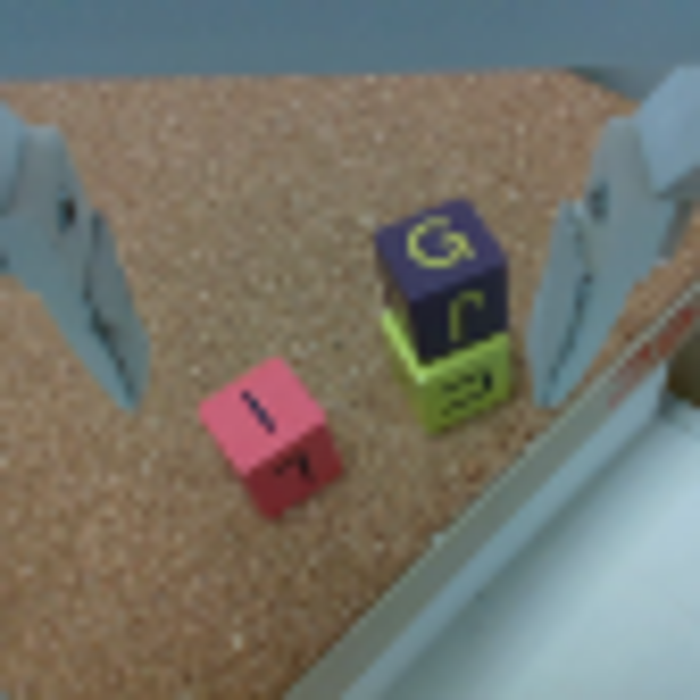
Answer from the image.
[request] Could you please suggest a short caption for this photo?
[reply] Colourful lettered blocks between gripper jaws
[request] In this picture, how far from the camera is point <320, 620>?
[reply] Roughly 286 millimeters.
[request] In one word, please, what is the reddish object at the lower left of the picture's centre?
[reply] Block
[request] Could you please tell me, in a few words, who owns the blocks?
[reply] Sorry, the photo can't show that.
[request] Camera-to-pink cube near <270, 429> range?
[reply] Looks like 309 millimeters.
